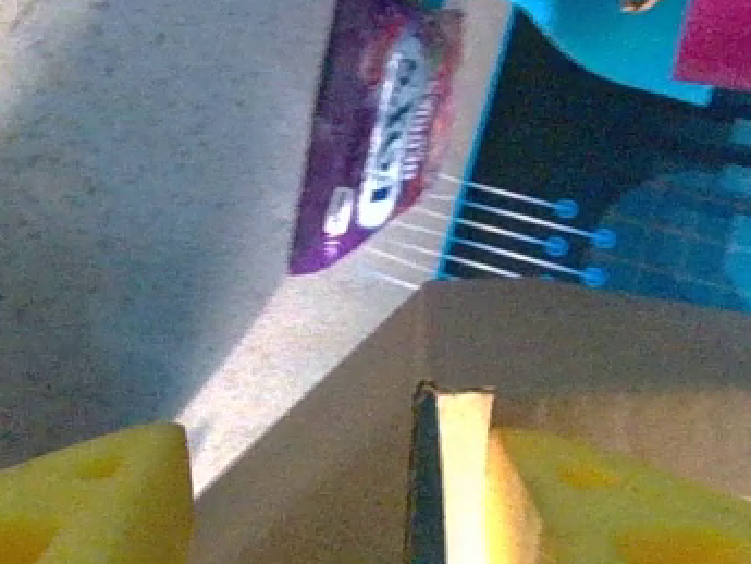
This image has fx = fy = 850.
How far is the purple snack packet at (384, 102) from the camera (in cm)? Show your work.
Real span ≈ 12.0 cm
Edges: (361, 242), (402, 0)
Span in the image = sqrt((402 - 361)^2 + (242 - 0)^2) = 245 px
Depth = focal length * real span / span in the image = 850 * 12.0 / 245 = 41.6 cm
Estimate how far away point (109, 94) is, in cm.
23.8
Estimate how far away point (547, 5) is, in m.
0.47
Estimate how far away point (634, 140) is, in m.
0.79
